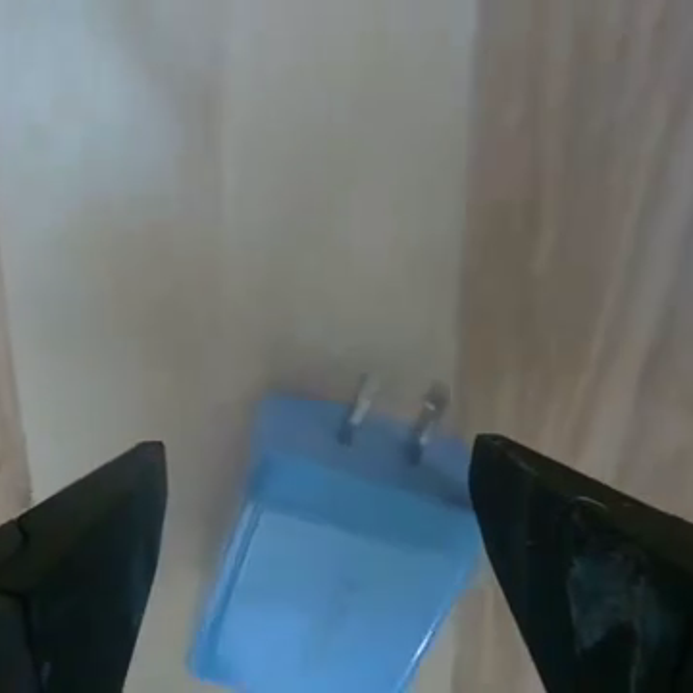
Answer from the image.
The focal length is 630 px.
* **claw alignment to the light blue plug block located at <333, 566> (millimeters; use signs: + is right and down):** +1, +19
